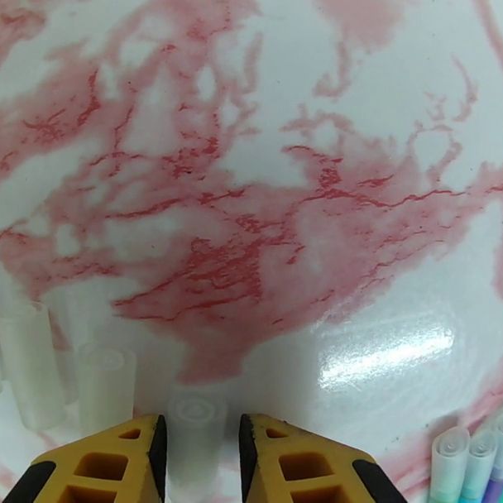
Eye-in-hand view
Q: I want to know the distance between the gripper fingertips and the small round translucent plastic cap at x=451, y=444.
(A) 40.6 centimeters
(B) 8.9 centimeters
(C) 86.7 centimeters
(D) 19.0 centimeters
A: B
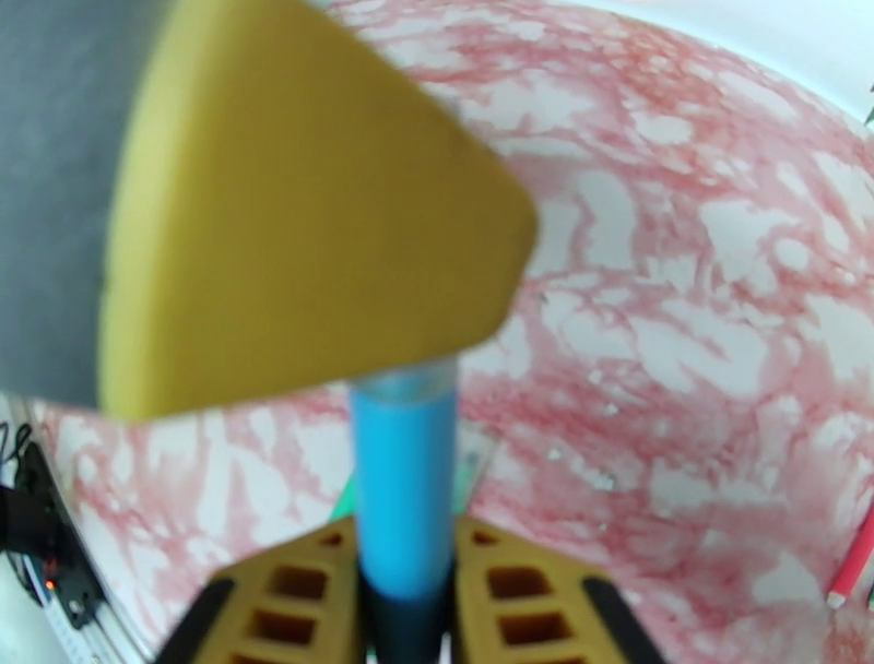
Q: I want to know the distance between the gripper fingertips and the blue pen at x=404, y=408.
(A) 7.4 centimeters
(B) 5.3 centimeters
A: B
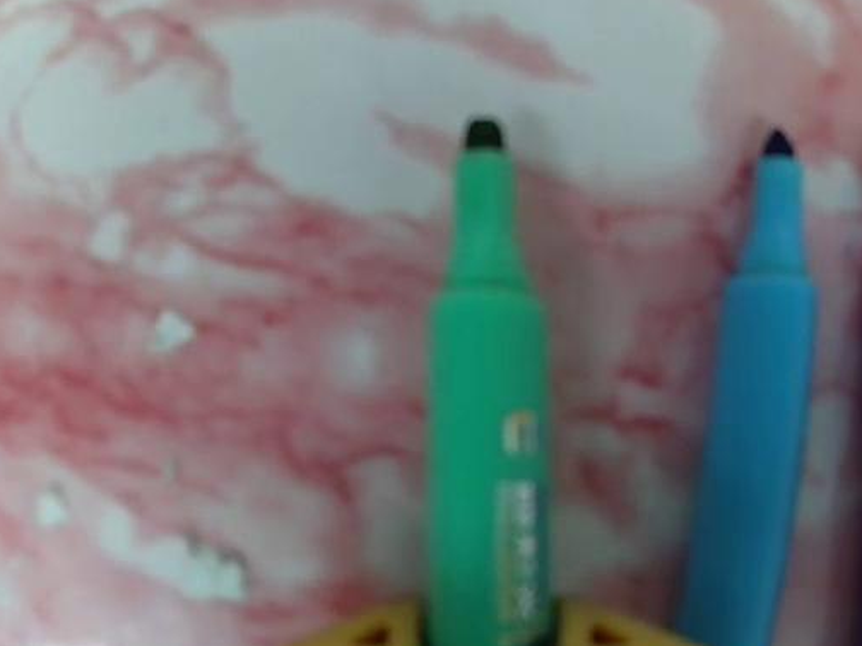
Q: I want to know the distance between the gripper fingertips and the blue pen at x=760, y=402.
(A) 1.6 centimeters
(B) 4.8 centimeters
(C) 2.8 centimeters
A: B
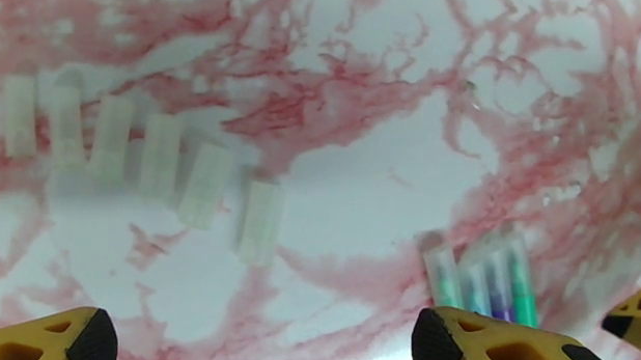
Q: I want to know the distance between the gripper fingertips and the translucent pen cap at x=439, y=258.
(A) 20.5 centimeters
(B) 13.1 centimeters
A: B
